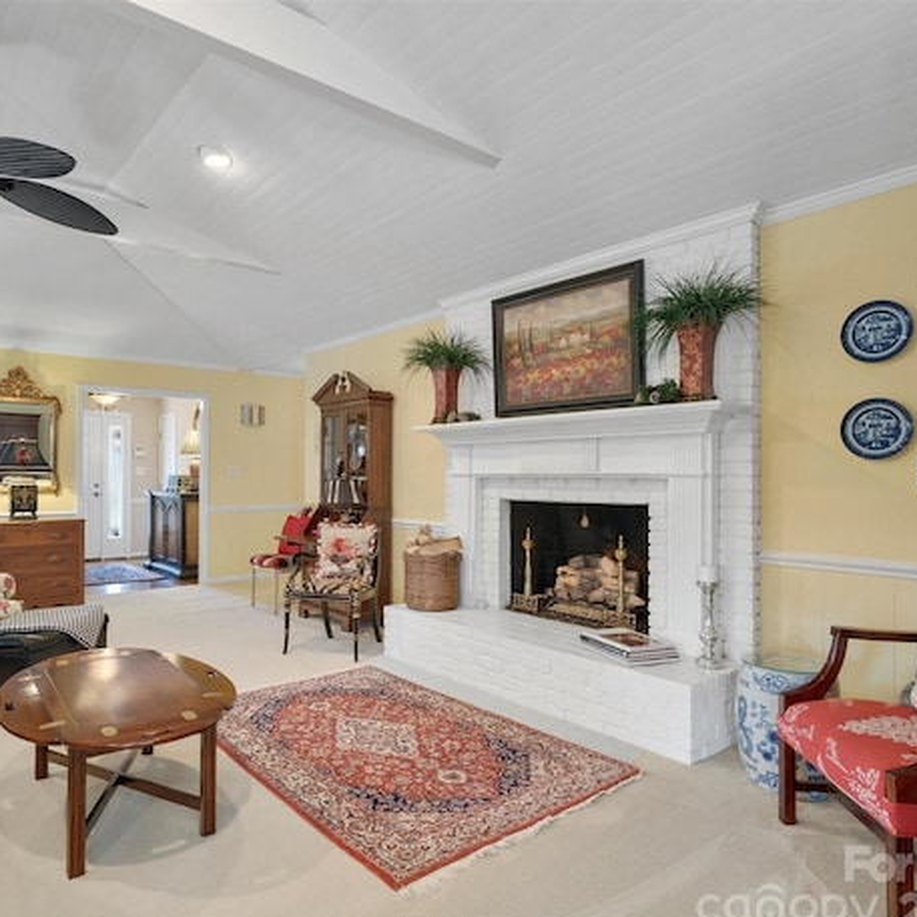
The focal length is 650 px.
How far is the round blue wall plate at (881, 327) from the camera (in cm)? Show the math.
Edge pixels: (839, 332), (914, 332)
True size ≈ 32.0 cm
Apparent size = 914 − 839 = 75 px
Depth = focal length × true size / apparent size = 650 × 32.0 / 75 = 277.3 cm
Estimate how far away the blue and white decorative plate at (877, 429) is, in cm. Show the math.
Edge pixels: (839, 429), (914, 429)
True size ≈ 32.4 cm
Apparent size = 914 − 839 = 75 px
Depth = focal length × true size / apparent size = 650 × 32.4 / 75 = 280.8 cm
